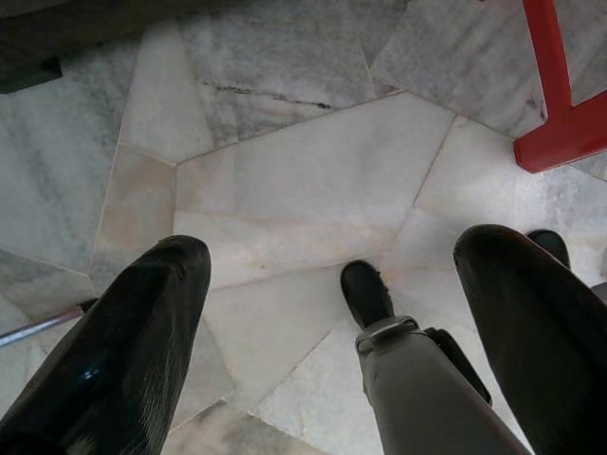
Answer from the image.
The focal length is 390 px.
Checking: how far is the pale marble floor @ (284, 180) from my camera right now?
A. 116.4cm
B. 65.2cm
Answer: B
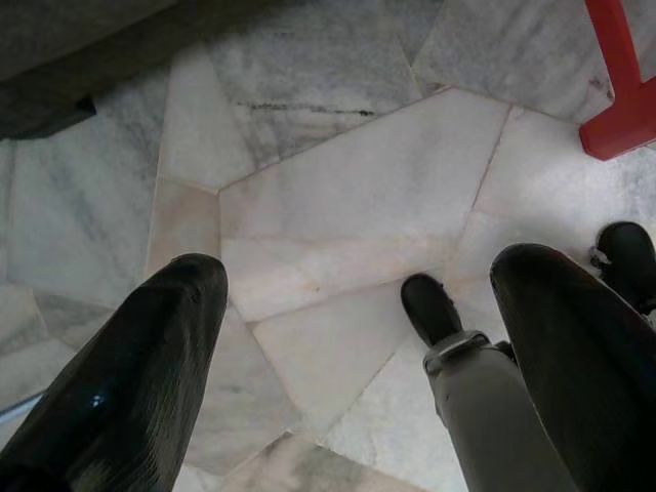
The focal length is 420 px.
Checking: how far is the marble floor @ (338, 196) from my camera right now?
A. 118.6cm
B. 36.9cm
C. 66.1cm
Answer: C
